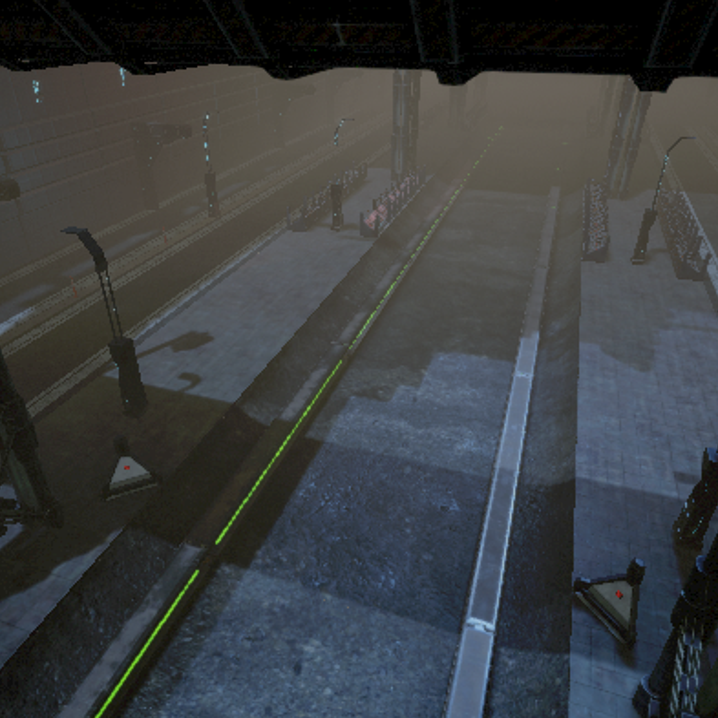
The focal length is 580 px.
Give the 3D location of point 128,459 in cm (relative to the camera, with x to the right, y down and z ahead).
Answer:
(-588, 256, 1475)

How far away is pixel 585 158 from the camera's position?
46.0m

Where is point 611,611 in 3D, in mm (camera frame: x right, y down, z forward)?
(4984, 4997, 11713)

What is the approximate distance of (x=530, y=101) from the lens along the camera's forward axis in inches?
2810

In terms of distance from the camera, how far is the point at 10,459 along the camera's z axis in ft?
41.6

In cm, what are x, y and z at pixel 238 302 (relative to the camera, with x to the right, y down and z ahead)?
(-501, -234, 2403)

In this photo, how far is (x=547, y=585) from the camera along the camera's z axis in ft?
43.4

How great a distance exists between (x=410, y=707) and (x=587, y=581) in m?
4.36

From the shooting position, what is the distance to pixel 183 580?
12.9 meters

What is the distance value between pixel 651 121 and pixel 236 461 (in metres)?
60.1

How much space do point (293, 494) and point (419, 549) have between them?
3810 mm

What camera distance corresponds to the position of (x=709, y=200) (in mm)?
36365

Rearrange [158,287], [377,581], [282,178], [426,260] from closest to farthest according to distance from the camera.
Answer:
[377,581]
[158,287]
[426,260]
[282,178]

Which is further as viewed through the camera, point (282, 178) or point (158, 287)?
point (282, 178)

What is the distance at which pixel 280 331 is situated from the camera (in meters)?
21.9

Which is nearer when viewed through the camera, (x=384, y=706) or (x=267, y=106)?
(x=384, y=706)

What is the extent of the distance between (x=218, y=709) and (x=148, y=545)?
4.32 m

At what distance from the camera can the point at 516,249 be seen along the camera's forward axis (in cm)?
3223

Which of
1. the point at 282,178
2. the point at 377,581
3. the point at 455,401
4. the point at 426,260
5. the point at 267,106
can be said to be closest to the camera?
the point at 377,581

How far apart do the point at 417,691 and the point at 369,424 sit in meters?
8.58

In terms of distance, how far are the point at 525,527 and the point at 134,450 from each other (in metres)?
10.7

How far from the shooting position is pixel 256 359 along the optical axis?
66.3 feet

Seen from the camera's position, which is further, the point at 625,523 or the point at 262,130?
the point at 262,130
